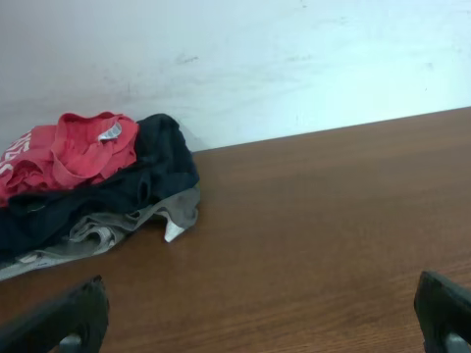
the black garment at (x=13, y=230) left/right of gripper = Left
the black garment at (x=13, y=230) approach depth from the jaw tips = 9 inches
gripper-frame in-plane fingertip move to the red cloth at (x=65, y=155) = Left: 10 inches, down: 3 inches
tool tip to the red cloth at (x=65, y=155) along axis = 12 inches
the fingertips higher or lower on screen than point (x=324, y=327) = Higher
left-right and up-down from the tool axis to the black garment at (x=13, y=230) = Left: 12 inches, down: 6 inches
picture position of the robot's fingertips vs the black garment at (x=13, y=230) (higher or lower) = Lower
